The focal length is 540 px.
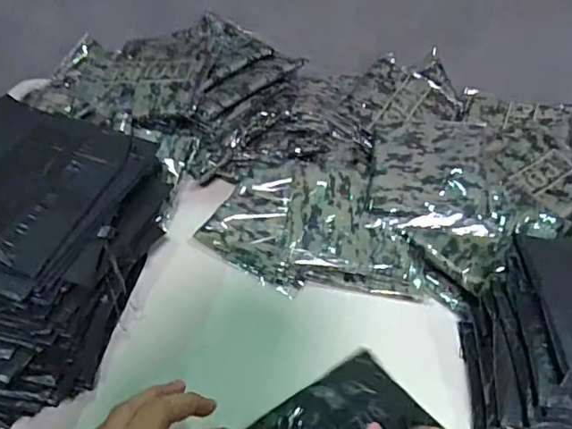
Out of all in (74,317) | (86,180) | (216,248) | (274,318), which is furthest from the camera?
(216,248)

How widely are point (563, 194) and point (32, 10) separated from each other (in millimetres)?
785

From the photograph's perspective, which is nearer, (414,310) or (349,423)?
(349,423)

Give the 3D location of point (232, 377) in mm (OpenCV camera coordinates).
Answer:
(-45, 138, 459)

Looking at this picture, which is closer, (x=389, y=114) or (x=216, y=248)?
(x=216, y=248)

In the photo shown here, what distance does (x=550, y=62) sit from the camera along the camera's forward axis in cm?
68.0

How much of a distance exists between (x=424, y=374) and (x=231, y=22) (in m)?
0.49

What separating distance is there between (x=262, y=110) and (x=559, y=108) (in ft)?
1.19

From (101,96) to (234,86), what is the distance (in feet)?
0.52

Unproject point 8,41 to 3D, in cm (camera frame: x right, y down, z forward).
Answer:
(-44.6, -27.8, 88.5)

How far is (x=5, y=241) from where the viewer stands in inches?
14.98

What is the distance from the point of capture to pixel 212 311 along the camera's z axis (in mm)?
504

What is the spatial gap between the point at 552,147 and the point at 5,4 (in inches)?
31.40

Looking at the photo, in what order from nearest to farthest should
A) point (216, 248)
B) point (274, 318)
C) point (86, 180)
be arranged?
point (86, 180) < point (274, 318) < point (216, 248)

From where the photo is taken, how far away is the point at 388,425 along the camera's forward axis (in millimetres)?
420

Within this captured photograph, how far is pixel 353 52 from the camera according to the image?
71.3 centimetres

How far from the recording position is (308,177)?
1.891ft

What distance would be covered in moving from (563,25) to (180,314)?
0.57 meters

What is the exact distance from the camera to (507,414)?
1.294 ft

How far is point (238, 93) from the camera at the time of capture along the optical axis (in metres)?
0.60

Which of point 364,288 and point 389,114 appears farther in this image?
point 389,114

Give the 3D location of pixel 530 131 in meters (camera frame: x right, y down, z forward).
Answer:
(0.279, -0.094, 0.608)

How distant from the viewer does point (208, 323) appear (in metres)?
0.49
